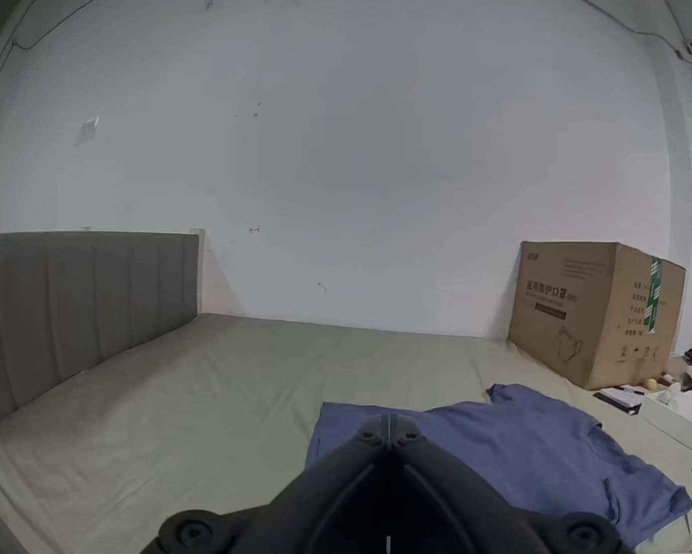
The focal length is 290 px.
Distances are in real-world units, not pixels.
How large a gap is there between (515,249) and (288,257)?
3.532 feet

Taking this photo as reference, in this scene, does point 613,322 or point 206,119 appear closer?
point 613,322

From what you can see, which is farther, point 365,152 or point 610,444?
point 365,152

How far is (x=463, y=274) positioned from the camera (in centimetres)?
124.5

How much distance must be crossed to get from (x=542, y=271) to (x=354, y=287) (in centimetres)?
83.7

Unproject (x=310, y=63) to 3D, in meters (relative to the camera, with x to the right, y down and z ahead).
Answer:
(-0.216, -1.051, 1.166)

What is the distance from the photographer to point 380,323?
128.1cm

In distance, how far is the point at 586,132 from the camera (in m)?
1.11

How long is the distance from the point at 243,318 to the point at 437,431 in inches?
39.86

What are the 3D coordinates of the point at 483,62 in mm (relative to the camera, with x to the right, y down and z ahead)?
(667, -1158, 1118)

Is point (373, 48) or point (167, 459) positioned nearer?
point (167, 459)

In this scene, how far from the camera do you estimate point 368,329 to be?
1.24 metres

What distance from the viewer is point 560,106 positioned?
1.11m

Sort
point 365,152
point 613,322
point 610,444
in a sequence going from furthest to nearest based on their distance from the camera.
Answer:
point 365,152
point 613,322
point 610,444

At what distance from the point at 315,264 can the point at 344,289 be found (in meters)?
0.17

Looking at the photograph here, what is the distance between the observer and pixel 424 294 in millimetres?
1262

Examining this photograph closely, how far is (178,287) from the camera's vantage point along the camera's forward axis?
1055 mm

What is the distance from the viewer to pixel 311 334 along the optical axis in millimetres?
1119

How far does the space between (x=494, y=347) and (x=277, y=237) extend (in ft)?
3.54

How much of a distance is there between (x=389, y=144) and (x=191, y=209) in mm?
976

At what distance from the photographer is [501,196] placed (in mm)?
1197

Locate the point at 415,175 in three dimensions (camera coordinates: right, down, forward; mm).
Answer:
(300, -460, 1209)

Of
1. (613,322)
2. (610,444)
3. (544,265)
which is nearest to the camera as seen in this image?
(610,444)
